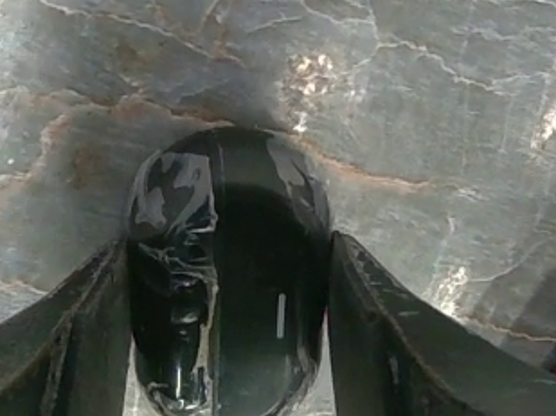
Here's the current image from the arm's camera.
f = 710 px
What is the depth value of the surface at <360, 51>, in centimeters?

The camera is 14.5 cm from the surface at <360, 51>.

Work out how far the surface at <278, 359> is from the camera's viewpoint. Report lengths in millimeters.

About 138 mm.

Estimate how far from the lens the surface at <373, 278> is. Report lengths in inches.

Depth: 4.9 in.

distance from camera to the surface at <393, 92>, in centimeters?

I'd estimate 15.0 cm.

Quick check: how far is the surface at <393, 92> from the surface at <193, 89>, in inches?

I'd say 1.7 in.

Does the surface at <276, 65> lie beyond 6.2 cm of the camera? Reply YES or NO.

YES

